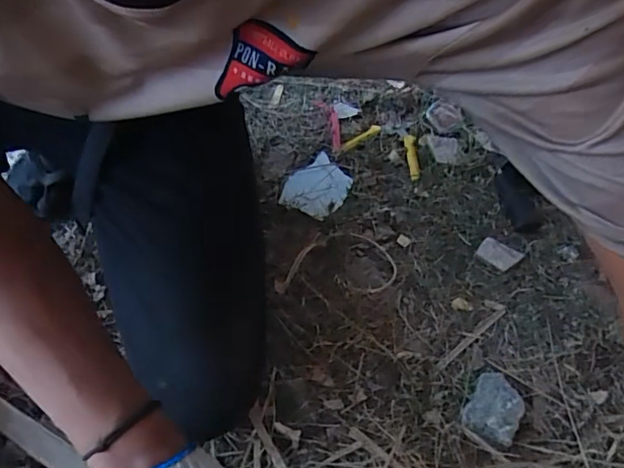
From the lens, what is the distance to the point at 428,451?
565 mm

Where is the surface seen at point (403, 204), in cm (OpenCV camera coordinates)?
(13.3, -4.3, 75.7)

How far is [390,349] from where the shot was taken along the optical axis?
633mm

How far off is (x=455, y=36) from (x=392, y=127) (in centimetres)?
60.8

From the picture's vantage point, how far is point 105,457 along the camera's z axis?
340 millimetres

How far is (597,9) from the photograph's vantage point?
218mm

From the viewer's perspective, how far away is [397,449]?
0.564 m

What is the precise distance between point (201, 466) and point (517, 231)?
0.549 metres

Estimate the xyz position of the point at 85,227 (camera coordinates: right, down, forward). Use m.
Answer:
(-0.233, -0.006, 0.534)

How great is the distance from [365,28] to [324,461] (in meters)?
0.466

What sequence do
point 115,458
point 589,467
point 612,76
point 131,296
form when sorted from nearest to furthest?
point 612,76 → point 115,458 → point 131,296 → point 589,467

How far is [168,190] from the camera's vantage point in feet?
1.700

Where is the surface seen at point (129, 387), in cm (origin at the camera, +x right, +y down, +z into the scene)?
(-12.7, 10.7, 36.1)

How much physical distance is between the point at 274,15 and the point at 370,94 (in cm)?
65.0

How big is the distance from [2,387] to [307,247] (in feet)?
1.333

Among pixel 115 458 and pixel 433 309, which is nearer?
pixel 115 458

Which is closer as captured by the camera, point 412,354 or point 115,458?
point 115,458

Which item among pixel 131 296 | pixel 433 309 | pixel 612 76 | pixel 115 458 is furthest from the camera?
pixel 433 309

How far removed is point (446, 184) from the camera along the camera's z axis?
77.8cm

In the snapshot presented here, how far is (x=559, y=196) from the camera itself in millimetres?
301

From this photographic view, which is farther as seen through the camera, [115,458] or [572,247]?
[572,247]

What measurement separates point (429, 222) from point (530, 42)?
1.676ft

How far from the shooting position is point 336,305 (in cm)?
67.3
